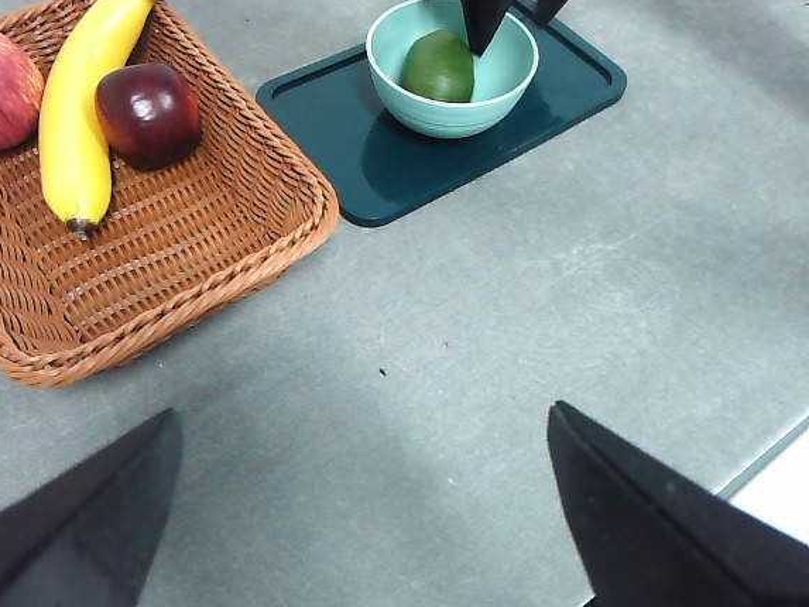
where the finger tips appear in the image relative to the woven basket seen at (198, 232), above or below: Below.
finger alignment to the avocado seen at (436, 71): Right 5 centimetres; up 4 centimetres.
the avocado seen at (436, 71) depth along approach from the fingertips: 37 centimetres.
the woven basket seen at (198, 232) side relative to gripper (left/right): Left.
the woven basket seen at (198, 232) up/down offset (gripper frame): Down 5 centimetres.
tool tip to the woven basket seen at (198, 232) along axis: 30 centimetres.
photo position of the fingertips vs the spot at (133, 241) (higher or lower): Lower.
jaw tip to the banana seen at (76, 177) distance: 33 centimetres.
